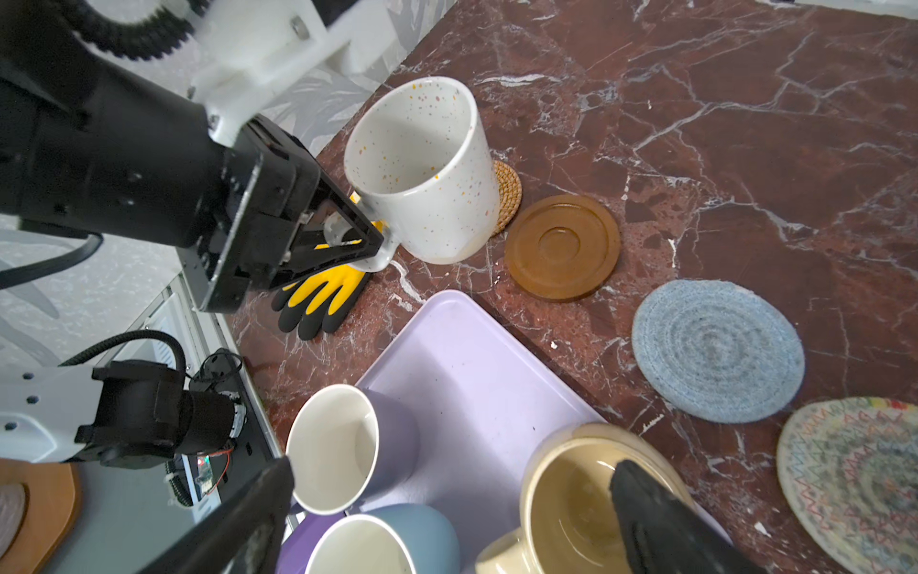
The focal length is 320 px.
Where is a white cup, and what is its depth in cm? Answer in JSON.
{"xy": [419, 164], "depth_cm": 26.3}
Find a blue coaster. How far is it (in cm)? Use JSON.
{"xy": [718, 349], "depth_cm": 25.1}
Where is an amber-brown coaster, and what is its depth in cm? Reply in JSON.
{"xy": [562, 237], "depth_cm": 33.1}
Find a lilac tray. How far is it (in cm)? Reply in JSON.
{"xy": [486, 399], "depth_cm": 30.6}
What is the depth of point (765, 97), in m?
0.311
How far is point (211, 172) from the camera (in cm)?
12.5
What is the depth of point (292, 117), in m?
0.558
